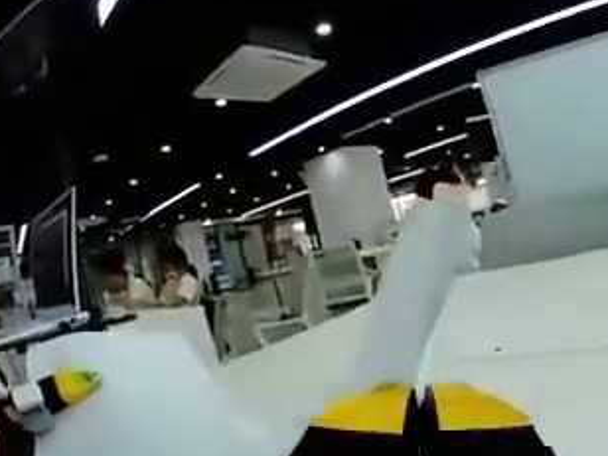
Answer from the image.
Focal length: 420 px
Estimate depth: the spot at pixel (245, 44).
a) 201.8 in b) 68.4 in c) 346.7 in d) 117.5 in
d)
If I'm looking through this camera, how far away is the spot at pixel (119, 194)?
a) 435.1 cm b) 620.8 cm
b)
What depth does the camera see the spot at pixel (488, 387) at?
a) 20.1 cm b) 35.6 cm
b)
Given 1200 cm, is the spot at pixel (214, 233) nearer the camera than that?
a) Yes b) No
a)
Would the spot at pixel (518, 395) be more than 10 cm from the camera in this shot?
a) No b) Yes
b)
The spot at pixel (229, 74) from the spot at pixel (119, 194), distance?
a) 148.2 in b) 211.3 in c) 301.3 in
a)
